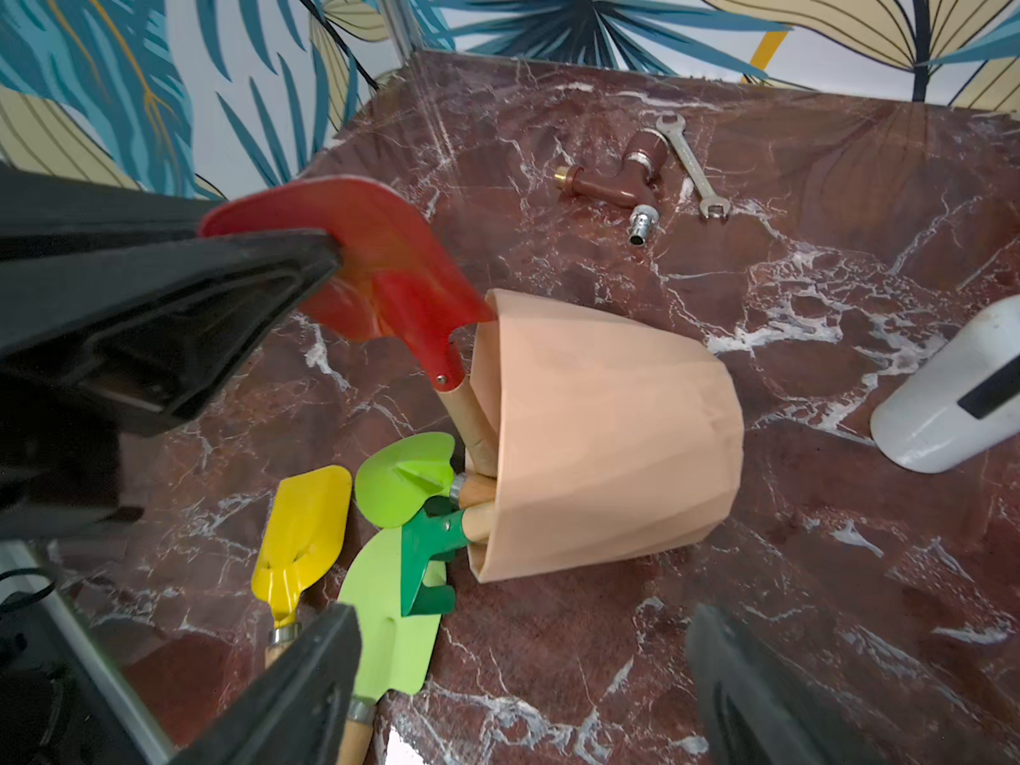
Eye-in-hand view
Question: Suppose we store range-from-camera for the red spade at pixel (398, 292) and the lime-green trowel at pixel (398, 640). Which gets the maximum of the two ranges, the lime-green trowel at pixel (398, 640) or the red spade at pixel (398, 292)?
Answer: the lime-green trowel

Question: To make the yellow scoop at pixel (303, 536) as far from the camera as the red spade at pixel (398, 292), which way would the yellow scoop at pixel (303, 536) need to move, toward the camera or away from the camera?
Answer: toward the camera

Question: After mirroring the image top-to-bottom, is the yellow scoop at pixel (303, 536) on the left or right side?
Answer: left

